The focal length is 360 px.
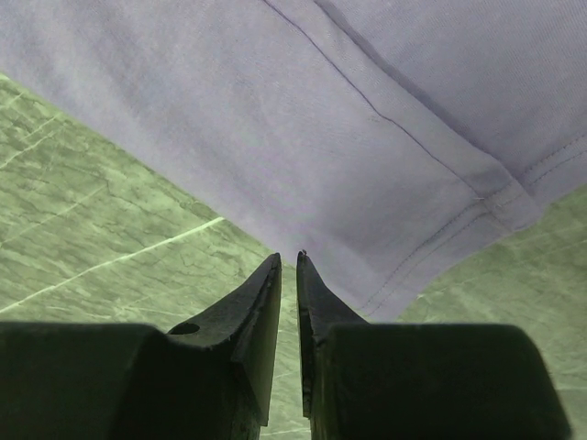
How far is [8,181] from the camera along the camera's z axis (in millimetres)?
186

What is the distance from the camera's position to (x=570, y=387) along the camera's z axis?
24.7 cm

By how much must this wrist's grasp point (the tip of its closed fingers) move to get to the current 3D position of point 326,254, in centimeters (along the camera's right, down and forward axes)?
(1.9, 0.1, 4.5)

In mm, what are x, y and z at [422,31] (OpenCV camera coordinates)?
(43, -66, 127)

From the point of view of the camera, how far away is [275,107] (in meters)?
0.15

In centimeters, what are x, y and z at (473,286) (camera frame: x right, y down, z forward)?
(9.6, 3.8, 19.9)

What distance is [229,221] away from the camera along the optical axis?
187mm

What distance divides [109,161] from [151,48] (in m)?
0.06

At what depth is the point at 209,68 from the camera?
0.14 m

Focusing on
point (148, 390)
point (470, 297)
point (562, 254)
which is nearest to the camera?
point (148, 390)

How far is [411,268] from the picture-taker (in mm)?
193

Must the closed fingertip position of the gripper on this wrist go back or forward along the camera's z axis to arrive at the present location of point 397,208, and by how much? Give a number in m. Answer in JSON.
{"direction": "forward", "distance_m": 0.024}

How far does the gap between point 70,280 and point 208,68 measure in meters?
0.17

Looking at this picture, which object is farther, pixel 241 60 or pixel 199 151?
pixel 199 151

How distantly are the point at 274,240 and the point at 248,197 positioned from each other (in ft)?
0.10

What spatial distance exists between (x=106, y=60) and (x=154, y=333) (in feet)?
0.47

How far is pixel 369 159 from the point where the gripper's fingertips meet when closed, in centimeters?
5.8

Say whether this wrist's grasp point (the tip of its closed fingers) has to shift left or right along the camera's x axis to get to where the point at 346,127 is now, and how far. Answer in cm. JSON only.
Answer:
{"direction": "right", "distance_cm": 2.4}

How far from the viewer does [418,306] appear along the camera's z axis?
0.21 m

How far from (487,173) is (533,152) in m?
0.02

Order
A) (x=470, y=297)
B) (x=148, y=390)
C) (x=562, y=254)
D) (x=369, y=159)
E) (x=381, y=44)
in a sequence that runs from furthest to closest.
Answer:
(x=470, y=297) > (x=562, y=254) > (x=369, y=159) > (x=381, y=44) > (x=148, y=390)

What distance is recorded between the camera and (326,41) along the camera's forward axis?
13.2cm

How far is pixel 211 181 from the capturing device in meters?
0.17

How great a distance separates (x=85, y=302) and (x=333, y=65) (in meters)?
0.22

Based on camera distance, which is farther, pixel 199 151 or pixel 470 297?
pixel 470 297

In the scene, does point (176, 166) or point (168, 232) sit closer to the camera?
point (176, 166)

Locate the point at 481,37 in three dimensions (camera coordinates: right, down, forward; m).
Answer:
(0.064, -0.064, 0.126)
